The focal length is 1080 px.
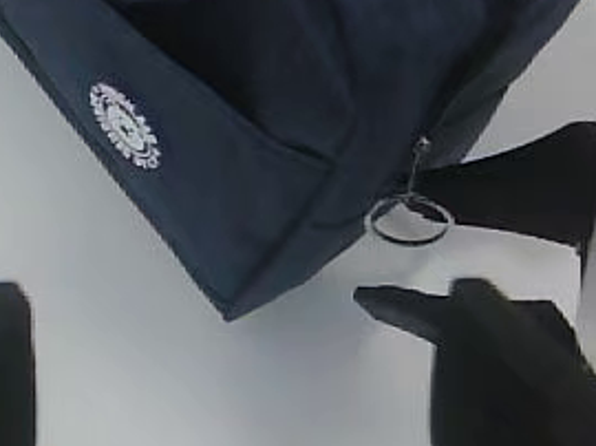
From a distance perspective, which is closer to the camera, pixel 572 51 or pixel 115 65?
pixel 115 65

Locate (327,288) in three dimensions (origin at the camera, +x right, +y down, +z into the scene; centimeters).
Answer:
(1.1, 2.4, 42.5)

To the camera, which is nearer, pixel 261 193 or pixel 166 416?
pixel 261 193

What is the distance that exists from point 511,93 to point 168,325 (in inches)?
6.83

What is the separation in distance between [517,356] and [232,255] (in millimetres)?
238

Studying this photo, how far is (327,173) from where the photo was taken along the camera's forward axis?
0.279 m

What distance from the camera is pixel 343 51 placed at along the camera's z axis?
25.2cm

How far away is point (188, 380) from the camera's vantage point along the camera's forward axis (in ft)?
1.332

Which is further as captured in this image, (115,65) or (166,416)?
(166,416)

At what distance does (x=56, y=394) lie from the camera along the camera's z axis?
0.396m

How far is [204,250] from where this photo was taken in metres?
0.347

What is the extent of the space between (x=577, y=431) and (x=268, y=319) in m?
0.329

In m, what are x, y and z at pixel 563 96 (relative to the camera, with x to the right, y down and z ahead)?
(0.112, -0.054, 0.466)

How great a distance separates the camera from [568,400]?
95mm

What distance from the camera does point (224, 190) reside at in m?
0.305

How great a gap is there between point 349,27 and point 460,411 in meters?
0.148

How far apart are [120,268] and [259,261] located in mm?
100

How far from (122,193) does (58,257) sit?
0.035 m

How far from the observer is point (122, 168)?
355 mm

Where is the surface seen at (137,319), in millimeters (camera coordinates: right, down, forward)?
(-60, 35, 409)

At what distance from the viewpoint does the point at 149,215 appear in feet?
1.254
